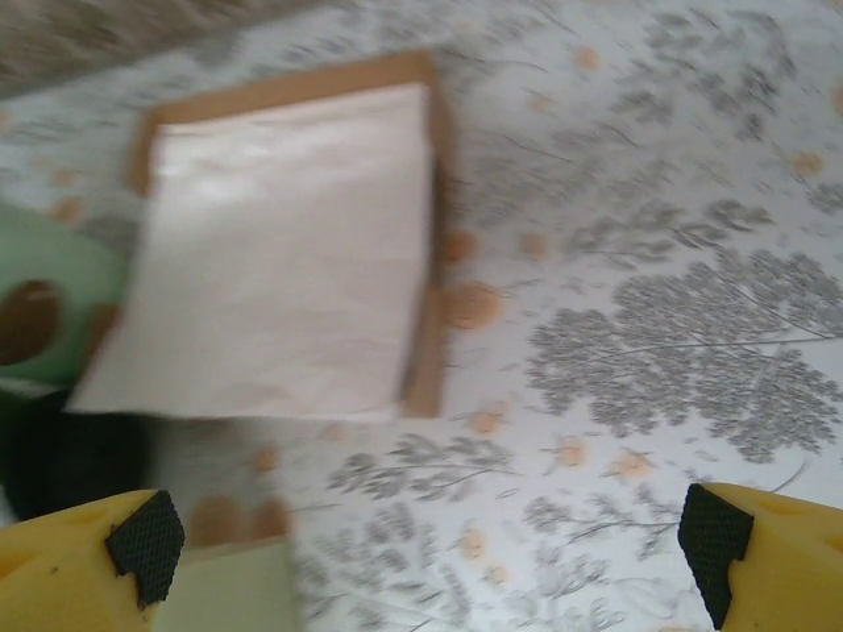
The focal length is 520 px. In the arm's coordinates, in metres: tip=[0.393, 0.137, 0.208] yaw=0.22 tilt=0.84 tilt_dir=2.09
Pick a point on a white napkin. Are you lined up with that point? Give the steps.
White napkin: at (273, 302)
Where the gripper would land if it went straight down: (544, 506)
Offset right in the picture: about -0.134 m
Offset up in the picture: about 0.110 m
Picture right, in the arm's axes = (cos(yaw), sin(yaw)) = (cos(0.22), sin(0.22)) = (0.976, 0.218)
Picture up, in the arm's axes = (-sin(yaw), cos(yaw)) = (-0.218, 0.976)
Move = offset right * picture right + offset up * picture up = -0.134 * (0.976, 0.218) + 0.110 * (-0.218, 0.976) = (-0.155, 0.078) m
New position = tip + move = (0.393, 0.137) + (-0.155, 0.078) = (0.238, 0.215) m
Distance to move = sqrt((-0.155)^2 + 0.078^2) = 0.174 m
Lined up (within 0.02 m)? 0.174 >= 0.02, so no
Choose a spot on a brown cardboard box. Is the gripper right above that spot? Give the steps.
Brown cardboard box: at (411, 66)
Where the gripper would land if it went straight down: (544, 506)
Offset right in the picture: about -0.049 m
Offset up in the picture: about 0.249 m
Picture right, in the arm's axes = (cos(yaw), sin(yaw)) = (cos(0.22), sin(0.22)) = (0.976, 0.218)
Picture up, in the arm's axes = (-sin(yaw), cos(yaw)) = (-0.218, 0.976)
Move = offset right * picture right + offset up * picture up = -0.049 * (0.976, 0.218) + 0.249 * (-0.218, 0.976) = (-0.102, 0.232) m
New position = tip + move = (0.393, 0.137) + (-0.102, 0.232) = (0.291, 0.369) m
Distance to move = sqrt((-0.102)^2 + 0.232^2) = 0.253 m
Lined up (within 0.02 m)? 0.253 >= 0.02, so no
